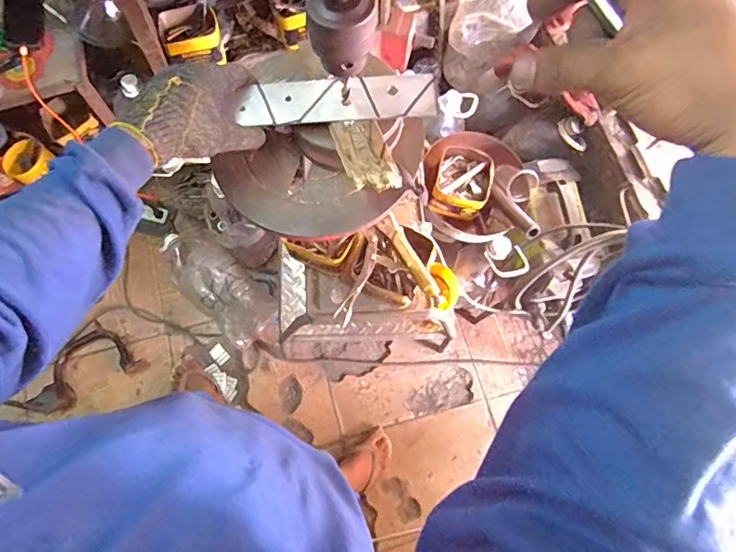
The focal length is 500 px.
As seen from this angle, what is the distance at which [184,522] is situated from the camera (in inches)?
10.75

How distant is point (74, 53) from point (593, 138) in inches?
45.75

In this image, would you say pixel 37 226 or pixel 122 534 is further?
pixel 37 226

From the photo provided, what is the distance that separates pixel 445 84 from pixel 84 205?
109.6cm

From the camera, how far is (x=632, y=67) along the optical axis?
0.719 ft

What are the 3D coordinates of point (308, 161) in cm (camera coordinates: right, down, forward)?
(-6.9, -13.2, 55.8)

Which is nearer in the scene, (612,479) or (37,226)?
(612,479)

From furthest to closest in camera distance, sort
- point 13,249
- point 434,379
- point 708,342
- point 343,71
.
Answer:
point 434,379 > point 343,71 > point 13,249 > point 708,342

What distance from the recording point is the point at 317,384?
4.434 ft

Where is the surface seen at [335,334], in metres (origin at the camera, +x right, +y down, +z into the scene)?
(-0.078, 0.133, 1.157)

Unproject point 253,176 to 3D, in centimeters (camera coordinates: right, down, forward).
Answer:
(-13.3, -11.5, 55.9)

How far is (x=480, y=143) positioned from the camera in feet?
3.498

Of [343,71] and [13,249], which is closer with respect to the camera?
[13,249]

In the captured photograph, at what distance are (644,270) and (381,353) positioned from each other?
46.03 inches

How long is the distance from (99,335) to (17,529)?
125.2 centimetres

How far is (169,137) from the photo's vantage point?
1.423 ft

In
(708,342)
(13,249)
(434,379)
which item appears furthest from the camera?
(434,379)

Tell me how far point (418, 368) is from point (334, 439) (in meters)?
0.292

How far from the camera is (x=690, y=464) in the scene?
0.226 m

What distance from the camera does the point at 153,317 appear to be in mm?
1352

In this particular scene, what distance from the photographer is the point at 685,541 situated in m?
0.227

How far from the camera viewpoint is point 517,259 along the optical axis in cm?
110.2

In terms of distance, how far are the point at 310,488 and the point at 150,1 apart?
1.030 metres
